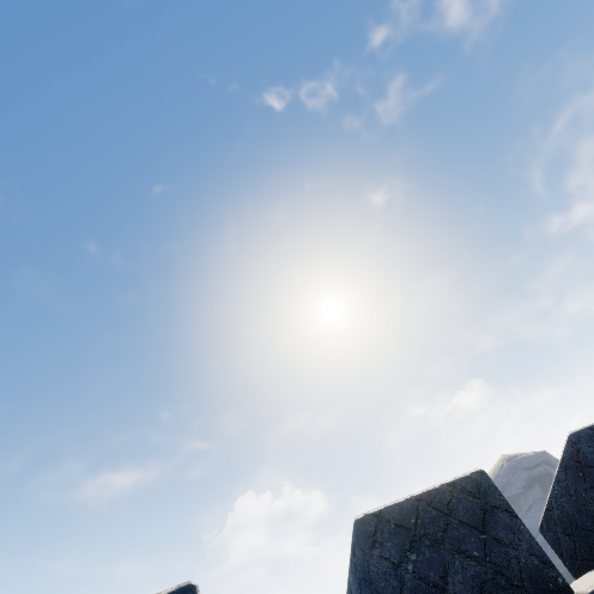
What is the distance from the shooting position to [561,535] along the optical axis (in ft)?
12.8

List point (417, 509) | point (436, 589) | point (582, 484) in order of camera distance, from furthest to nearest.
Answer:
point (582, 484), point (417, 509), point (436, 589)

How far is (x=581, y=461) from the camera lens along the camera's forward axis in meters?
3.67

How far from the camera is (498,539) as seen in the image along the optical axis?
9.20 ft

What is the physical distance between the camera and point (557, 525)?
3.94 metres

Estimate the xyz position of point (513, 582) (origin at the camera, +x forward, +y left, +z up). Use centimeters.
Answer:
(258, -153, -204)

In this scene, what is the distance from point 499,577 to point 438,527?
0.48m

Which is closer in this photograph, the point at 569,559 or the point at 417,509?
the point at 417,509

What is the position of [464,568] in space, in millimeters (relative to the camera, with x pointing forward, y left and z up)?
(2602, -1188, -1943)

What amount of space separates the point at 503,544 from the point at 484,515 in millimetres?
215

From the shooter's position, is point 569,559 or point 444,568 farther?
point 569,559

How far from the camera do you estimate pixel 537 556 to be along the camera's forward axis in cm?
276

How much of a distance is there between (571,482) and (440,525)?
6.47ft

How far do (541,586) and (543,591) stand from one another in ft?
0.09

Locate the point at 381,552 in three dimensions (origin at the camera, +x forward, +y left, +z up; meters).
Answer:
(2.59, -0.60, -1.81)

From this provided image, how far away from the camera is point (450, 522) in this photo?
2837 millimetres

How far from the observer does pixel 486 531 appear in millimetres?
2836

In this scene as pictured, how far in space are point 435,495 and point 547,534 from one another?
86.8 inches

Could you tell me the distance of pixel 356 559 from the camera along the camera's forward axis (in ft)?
9.03

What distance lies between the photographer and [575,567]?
3.79m

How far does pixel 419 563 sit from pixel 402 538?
18 centimetres

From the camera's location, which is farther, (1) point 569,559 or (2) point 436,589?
(1) point 569,559

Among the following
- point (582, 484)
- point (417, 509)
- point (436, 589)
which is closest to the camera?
point (436, 589)
